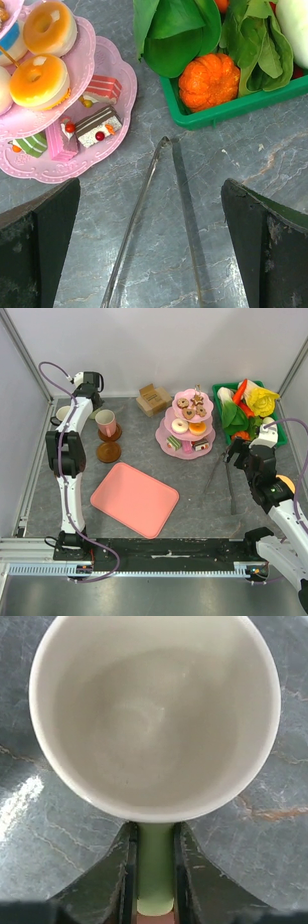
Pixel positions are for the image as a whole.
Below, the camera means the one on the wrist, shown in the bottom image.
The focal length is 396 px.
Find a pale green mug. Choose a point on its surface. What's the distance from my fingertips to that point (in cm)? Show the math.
Where the fingertips would meet: at (157, 835), depth ≈ 14.9 cm
Pale green mug: at (156, 690), depth ≈ 20.2 cm
Ahead = object depth - fingertip depth = 20.2 - 14.9 = 5.3 cm
Right of the fingertips ≈ -0.1 cm
Down from the fingertips ≈ -6.7 cm
Distance = sqrt(ahead^2 + right^2 + down^2) = sqrt(5.3^2 + (-0.1)^2 + (-6.7)^2) = 8.5 cm
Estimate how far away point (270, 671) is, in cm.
13.4
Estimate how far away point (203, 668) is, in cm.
16.7
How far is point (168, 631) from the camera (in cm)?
15.4
